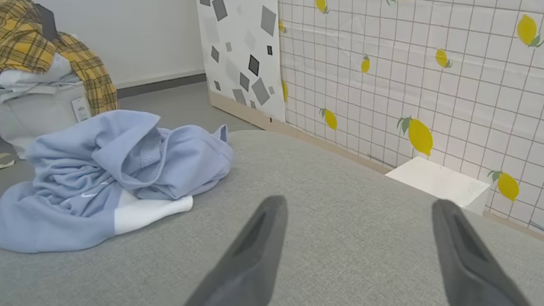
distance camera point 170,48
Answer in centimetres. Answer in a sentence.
The camera is 207.1 centimetres from point 170,48.

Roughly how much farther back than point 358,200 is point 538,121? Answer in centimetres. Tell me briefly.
by 28.0 centimetres

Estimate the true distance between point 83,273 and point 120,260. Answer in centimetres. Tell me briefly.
2.9 centimetres

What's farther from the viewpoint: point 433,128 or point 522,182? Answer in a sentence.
It would be point 433,128.

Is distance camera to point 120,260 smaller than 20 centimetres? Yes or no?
no

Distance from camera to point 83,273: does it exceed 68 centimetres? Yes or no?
no

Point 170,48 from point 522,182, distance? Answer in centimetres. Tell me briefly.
About 180.9 centimetres.

